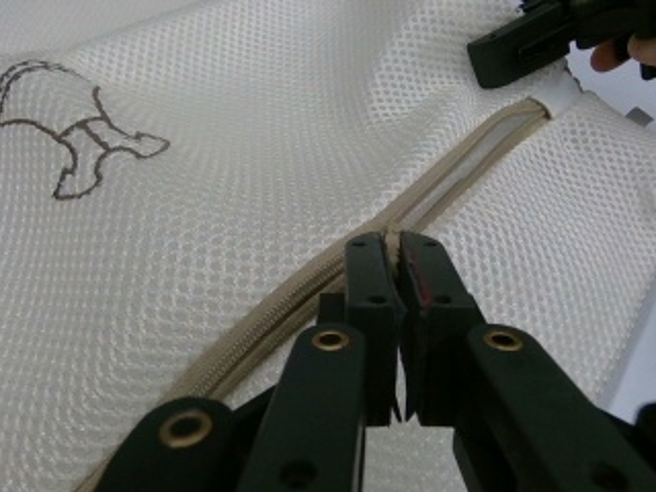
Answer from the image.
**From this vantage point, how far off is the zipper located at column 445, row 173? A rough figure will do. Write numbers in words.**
Eighteen centimetres

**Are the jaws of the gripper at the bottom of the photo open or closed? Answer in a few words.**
Closed or nearly closed.

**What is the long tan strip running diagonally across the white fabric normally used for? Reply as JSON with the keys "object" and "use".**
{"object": "zipper", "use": "opening and closing a fabric item such as a bag"}

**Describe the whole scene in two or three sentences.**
A white mesh bag with a tan zipper running diagonally across it fills most of the view, and part of a dark outline design is visible on the left. A black gripper reaches in from the bottom with its tips at the zipper. At the top right, another black device is at the far end of the zipper, with a person's fingers beside it.

